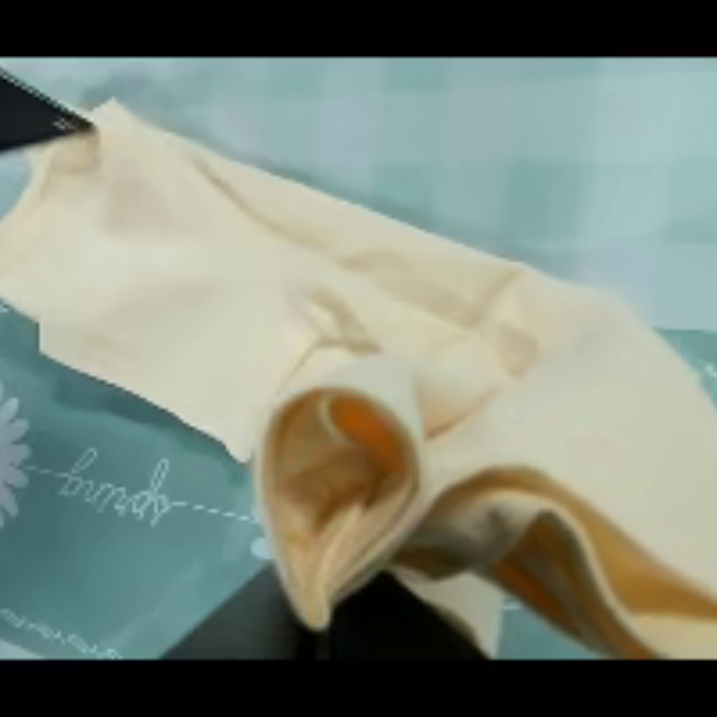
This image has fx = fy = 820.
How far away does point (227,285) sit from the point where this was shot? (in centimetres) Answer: about 48.6 centimetres
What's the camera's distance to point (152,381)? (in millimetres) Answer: about 510 millimetres
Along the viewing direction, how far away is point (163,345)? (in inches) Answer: about 19.9 inches
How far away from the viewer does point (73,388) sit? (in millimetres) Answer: about 564 millimetres
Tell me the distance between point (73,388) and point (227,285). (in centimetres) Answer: about 15.9 centimetres
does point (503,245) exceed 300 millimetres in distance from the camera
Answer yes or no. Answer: yes
